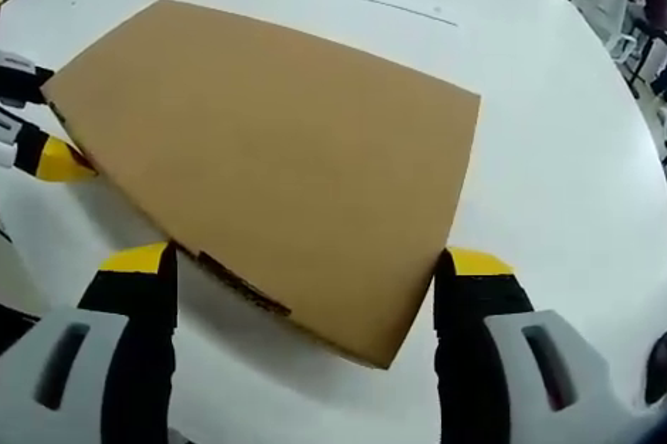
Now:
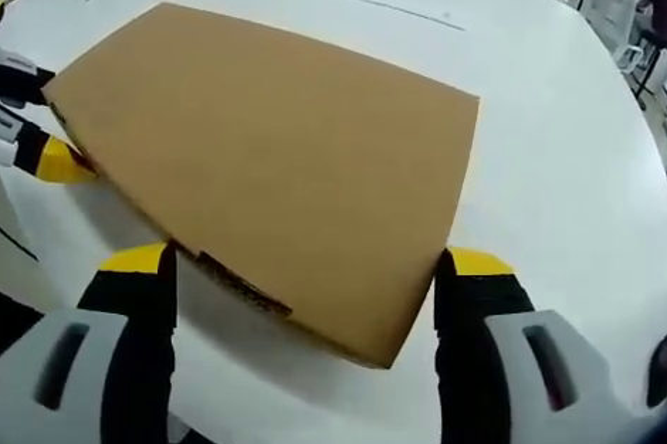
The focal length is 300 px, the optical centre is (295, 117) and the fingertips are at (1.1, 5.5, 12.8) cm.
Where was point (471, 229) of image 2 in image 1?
[471, 228]
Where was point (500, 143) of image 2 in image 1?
[497, 142]
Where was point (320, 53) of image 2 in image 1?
[318, 49]
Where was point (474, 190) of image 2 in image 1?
[473, 189]
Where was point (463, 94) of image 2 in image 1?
[463, 91]
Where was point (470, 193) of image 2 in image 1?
[469, 192]
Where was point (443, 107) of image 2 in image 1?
[442, 104]
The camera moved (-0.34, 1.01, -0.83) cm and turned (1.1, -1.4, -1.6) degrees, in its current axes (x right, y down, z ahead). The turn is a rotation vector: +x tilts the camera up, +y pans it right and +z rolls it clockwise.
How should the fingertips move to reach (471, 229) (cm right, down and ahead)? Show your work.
Match in image 1: (471, 228)
Lens distortion: too large to triangulate
Estimated depth ≈ 19.6 cm
Right of the camera ≈ 14.0 cm
Down from the camera ≈ 8.9 cm
From the fingertips = (right, down, depth) − fingertips = (14.0, 8.9, 19.6) − (1.1, 5.5, 12.8) = (12.9, 3.4, 6.8) cm
Between the fingers? no
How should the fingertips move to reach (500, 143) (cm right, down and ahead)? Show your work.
Match in image 1: (497, 142)
Lens distortion: too large to triangulate
Estimated depth ≈ 25.6 cm
Right of the camera ≈ 21.1 cm
Down from the camera ≈ 2.7 cm
From the fingertips = (right, down, depth) − fingertips = (21.1, 2.7, 25.6) − (1.1, 5.5, 12.8) = (20.0, -2.8, 12.8) cm
Between the fingers? no
